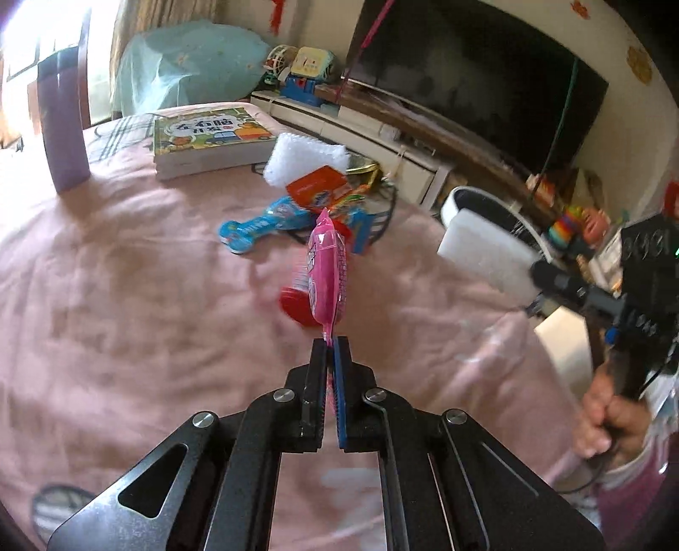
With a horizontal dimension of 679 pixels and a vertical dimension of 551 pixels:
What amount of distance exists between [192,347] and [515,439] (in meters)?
0.256

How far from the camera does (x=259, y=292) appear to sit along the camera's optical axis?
7.20 inches

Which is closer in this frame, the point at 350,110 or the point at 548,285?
the point at 548,285

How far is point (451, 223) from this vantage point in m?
0.151

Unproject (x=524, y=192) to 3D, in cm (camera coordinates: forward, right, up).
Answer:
(80.1, 80.7, 35.0)

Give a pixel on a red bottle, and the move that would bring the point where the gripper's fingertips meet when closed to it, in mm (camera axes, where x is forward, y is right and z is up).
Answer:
(297, 305), offset (32, -18, 17)

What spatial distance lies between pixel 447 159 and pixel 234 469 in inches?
50.66

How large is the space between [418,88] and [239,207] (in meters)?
1.226

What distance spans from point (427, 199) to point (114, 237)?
1.147 meters

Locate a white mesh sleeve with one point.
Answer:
(304, 159)

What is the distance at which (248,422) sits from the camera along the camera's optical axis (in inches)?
2.56

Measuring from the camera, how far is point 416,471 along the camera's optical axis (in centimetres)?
4.6

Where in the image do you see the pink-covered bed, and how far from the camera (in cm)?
[127, 297], 14.9 cm

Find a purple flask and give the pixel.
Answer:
[62, 123]

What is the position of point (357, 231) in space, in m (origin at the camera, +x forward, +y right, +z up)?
(0.243, 0.028, 0.044)

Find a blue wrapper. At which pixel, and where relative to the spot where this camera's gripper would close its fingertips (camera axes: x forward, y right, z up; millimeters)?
[259,223], offset (86, -58, 82)

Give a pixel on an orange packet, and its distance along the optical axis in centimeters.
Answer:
(316,189), 23.0 centimeters

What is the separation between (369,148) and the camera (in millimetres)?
1072

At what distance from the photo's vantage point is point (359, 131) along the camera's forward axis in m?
1.063

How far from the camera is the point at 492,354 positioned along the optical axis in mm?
190

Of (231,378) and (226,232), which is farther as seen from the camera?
(226,232)

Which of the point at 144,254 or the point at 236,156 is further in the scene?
the point at 236,156

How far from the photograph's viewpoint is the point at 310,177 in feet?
0.751
